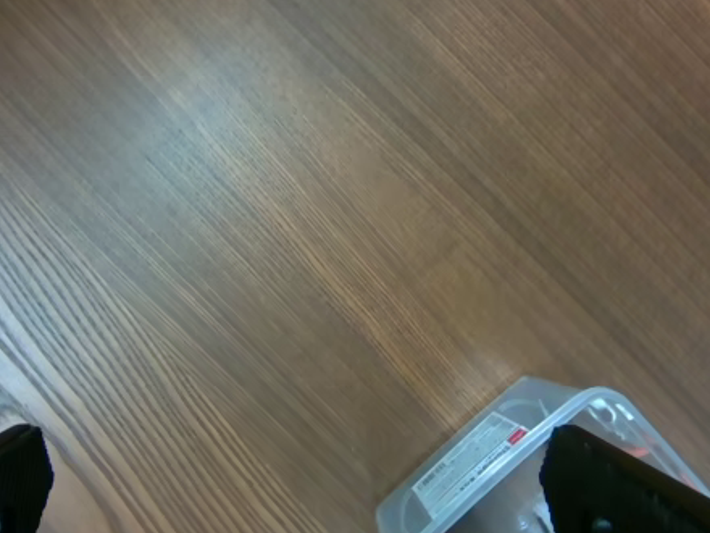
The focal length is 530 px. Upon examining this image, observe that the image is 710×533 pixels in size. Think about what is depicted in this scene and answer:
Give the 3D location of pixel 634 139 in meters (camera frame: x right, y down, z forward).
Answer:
(0.220, -0.100, 0.436)

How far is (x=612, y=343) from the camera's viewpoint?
43.0 cm

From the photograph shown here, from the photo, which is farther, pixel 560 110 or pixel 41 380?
pixel 560 110

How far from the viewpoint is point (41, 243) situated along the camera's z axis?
1.216 feet

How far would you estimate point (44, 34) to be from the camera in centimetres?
37.4

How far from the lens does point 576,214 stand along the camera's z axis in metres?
0.429

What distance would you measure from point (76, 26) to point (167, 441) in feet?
1.060

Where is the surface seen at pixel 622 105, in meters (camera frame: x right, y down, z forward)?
(0.210, -0.127, 0.436)

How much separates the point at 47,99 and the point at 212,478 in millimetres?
313

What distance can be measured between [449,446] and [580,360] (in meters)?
0.122

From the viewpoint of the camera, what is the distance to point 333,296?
0.400 m

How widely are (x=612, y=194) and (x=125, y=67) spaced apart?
1.286 ft

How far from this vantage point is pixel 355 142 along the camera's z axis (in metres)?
0.406

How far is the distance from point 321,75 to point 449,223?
0.496 feet

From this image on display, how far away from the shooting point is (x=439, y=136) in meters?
0.415

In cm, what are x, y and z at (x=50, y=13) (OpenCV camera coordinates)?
(-23.2, -19.3, 37.5)

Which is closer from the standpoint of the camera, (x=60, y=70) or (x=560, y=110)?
(x=60, y=70)

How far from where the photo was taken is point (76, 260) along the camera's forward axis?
0.374m

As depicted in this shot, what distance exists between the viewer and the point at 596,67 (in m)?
0.434

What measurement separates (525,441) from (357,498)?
151mm

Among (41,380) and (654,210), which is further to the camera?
(654,210)
